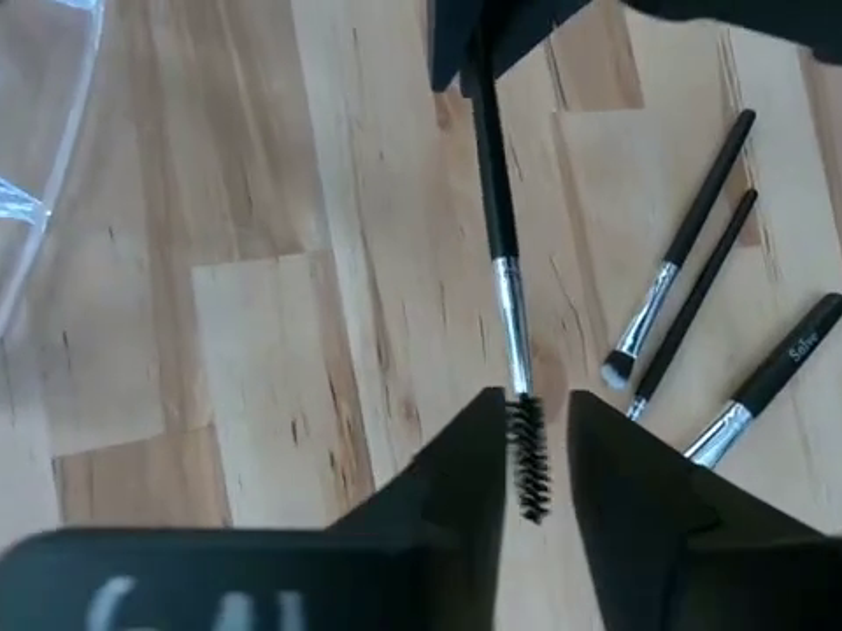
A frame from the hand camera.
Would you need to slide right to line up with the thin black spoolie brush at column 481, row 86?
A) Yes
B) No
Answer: B
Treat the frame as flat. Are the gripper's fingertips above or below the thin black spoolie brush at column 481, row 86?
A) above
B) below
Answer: B
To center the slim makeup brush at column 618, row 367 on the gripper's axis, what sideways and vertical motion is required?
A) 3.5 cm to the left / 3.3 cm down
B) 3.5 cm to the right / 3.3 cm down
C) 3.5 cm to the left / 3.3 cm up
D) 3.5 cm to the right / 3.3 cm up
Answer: B
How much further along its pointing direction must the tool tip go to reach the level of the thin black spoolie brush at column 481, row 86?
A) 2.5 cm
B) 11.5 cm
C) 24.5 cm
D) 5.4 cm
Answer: D
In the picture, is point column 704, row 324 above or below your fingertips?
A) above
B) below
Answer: A
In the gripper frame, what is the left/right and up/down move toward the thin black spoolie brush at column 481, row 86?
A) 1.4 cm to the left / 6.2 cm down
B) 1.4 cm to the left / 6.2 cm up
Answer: B
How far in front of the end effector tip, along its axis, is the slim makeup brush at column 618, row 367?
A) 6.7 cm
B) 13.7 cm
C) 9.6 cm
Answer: C
